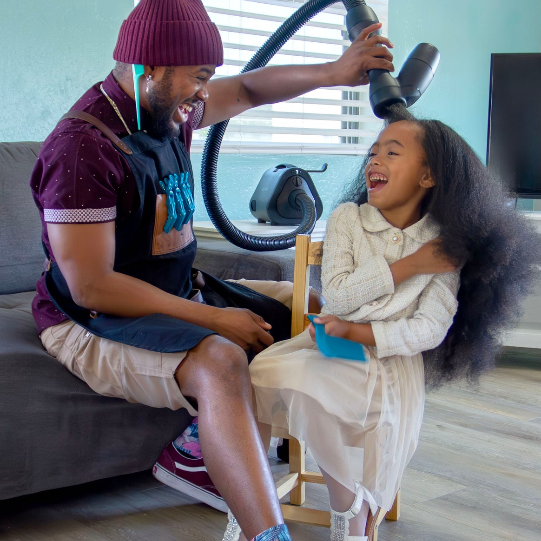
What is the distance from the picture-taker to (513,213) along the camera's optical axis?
1.59 metres

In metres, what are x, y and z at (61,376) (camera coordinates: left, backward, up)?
(0.43, -1.60, -0.22)

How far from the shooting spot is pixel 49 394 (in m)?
1.58

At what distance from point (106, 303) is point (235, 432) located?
0.38m

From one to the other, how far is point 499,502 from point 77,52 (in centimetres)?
187

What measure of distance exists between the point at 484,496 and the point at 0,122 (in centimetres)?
179

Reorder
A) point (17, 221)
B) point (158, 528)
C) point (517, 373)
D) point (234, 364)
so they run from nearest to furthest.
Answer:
point (234, 364), point (158, 528), point (17, 221), point (517, 373)

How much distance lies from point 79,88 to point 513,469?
179 centimetres

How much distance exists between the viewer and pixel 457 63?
369 centimetres

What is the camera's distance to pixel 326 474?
1.49m

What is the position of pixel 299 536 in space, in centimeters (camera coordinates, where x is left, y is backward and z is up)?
(-6, -165, -57)

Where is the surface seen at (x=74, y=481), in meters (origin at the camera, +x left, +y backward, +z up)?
(0.42, -1.65, -0.45)

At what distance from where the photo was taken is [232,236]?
2.22 metres

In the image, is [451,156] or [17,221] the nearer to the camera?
[451,156]

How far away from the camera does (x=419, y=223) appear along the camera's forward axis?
1.57 m

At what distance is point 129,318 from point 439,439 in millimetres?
1146

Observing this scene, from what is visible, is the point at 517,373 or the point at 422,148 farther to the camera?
the point at 517,373

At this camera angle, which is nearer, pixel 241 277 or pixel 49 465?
pixel 49 465

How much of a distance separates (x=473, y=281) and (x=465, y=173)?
22 centimetres

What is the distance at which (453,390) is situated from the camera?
278 centimetres

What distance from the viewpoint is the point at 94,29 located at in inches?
99.9

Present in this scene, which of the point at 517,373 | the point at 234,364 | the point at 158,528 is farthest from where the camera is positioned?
the point at 517,373

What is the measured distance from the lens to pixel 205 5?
9.56ft
